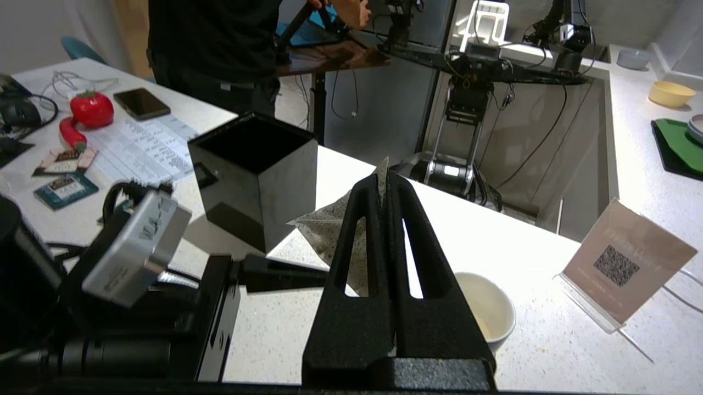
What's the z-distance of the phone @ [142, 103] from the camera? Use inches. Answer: Looks like 34.1 in.
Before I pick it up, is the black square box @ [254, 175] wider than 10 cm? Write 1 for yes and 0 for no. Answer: 1
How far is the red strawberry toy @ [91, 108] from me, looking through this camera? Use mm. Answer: Around 754 mm.
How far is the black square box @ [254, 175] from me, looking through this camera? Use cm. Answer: That's 44.6 cm.
